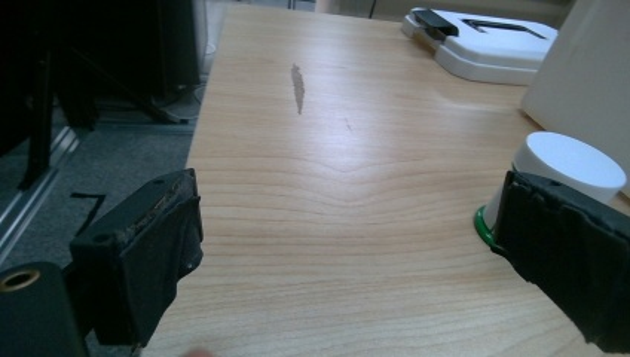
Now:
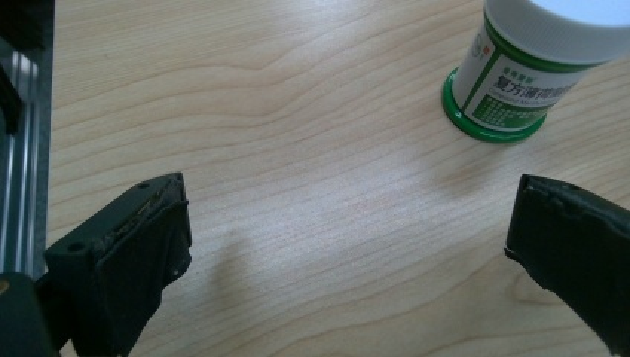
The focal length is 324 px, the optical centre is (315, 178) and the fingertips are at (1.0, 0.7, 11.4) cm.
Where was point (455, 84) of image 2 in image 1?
[485, 215]
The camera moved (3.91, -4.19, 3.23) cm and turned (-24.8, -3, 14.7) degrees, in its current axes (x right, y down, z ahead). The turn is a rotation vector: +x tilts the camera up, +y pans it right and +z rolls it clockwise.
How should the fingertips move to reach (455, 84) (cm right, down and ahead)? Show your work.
Same point in image 1: (485, 215)
Lens distortion: small
Without the rotation = (485, 215) rotated by (24.8, 3, -14.7) degrees = (507, 18)
Shift in y = 18 - 84 = -66 px
Pixels from centre = 18 - 178 = -160 px
Depth = (focal length * move down - pixels from centre * move ahead) / shift = (324 * (-4.19) - (-160) * 3.23) / (-66) = (-1357.56 - (-516.8)) / (-66) = -840.76 / (-66) = 12.7 cm
Right of the camera = (x - centre x) * depth / focal length = (455 - 315) * 12.7 / 324 = 5.5 cm
Down from the camera = (y - centre y) * depth / focal length = (84 - 178) * 12.7 / 324 = -3.7 cm
Offset = (right, down, depth) - fingertips = (5.5, -3.7, 12.7) - (1.0, 0.7, 11.4) = (4.5, -4.4, 1.3) cm
Is that point where the fingertips would close? no
